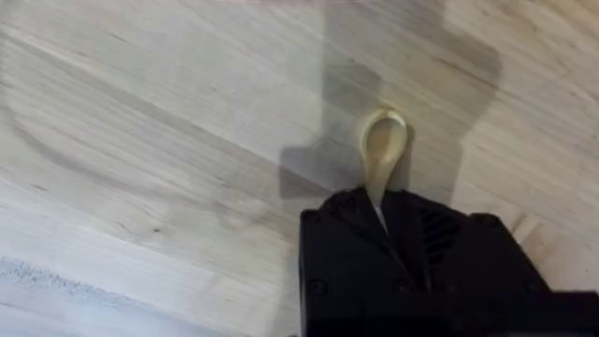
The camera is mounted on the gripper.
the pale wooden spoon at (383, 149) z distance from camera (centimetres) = 20
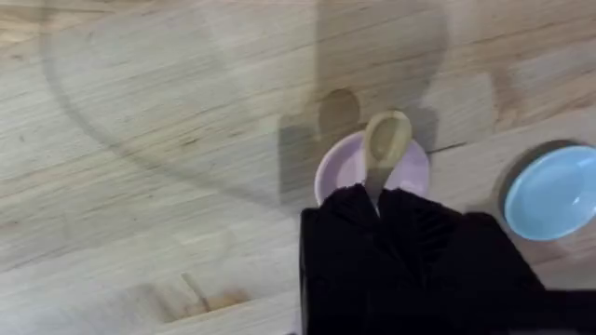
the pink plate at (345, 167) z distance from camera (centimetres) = 23
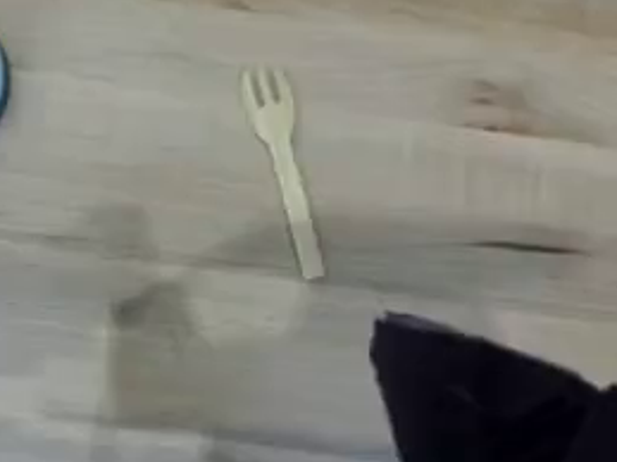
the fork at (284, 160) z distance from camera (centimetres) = 46
